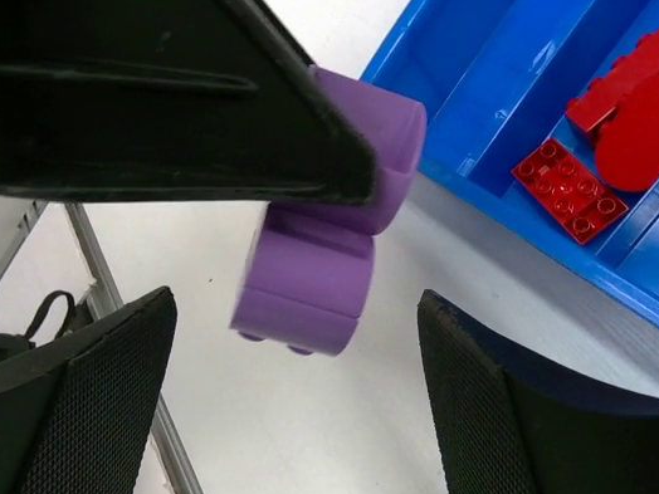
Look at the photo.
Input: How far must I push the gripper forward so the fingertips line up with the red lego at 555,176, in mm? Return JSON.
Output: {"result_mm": 135}
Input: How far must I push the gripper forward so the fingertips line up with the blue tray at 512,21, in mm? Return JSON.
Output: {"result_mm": 263}
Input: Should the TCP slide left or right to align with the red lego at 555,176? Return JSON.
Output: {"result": "right"}
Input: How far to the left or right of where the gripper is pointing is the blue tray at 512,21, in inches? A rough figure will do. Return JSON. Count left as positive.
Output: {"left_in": -6}
